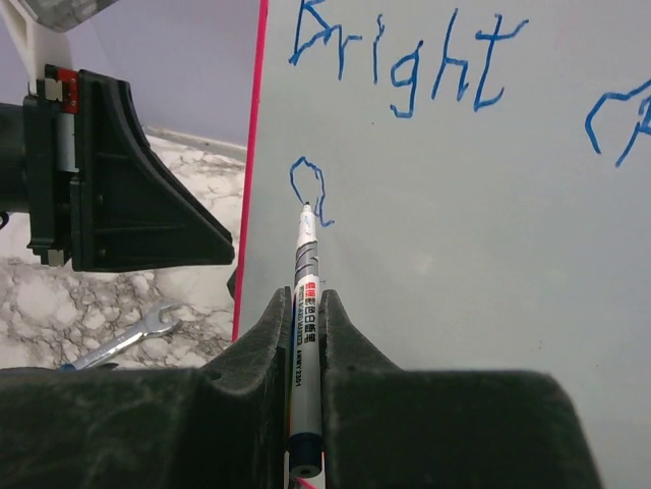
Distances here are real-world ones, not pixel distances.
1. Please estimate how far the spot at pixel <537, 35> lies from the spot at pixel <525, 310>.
12.0 cm
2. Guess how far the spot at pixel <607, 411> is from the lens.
18.3 cm
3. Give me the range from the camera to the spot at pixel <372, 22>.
19.1 cm
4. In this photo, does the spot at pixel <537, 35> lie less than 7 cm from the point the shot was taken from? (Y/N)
N
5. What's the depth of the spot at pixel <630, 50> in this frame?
14.4 cm
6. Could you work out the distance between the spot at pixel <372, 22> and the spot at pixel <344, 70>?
2.6 cm
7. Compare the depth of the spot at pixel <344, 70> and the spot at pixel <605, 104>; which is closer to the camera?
the spot at pixel <605, 104>
